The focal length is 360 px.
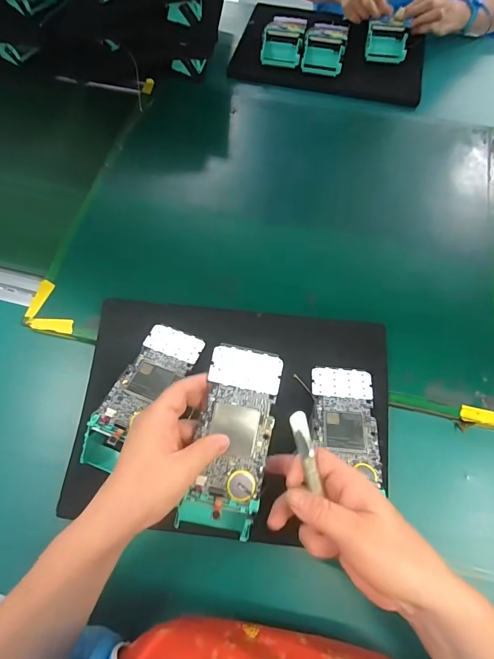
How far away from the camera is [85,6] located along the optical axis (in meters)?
0.619

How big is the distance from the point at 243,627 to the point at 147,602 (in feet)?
0.377

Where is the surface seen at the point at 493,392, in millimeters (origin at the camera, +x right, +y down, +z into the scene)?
(290, 74, 420)

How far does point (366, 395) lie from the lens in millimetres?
394

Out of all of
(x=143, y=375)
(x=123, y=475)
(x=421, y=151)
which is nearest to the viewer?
(x=123, y=475)

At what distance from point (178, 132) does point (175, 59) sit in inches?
5.28

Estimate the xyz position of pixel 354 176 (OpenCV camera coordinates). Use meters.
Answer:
(0.207, -0.293, 0.687)

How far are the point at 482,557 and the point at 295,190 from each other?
2.337 feet

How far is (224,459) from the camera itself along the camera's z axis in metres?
0.314

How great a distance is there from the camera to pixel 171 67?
65.7cm

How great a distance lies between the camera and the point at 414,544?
0.810ft

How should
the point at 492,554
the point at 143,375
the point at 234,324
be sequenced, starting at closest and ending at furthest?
the point at 143,375
the point at 234,324
the point at 492,554

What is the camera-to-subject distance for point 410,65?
26.11 inches

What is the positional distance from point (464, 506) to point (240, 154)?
2.428 ft

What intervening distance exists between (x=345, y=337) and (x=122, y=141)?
471 millimetres

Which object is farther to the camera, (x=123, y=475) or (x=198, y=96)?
(x=198, y=96)

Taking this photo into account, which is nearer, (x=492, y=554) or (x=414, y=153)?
(x=492, y=554)

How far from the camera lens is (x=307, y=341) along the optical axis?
0.425m

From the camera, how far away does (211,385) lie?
328mm

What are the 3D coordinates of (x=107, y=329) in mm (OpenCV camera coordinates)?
(-171, 0, 439)

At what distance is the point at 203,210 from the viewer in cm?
68.6

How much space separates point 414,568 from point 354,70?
783 millimetres
